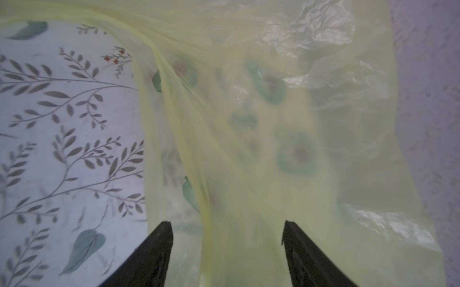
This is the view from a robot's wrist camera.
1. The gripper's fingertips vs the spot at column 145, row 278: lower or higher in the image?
In the image, the gripper's fingertips appear higher than the spot at column 145, row 278.
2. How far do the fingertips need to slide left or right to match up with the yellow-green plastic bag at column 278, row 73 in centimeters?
It's 5.7cm right.
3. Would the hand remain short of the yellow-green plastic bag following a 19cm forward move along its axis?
no
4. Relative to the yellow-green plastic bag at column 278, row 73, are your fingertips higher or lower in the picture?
The fingertips are lower in the picture.
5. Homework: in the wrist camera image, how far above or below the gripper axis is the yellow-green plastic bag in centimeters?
I'd say 7.0cm up.
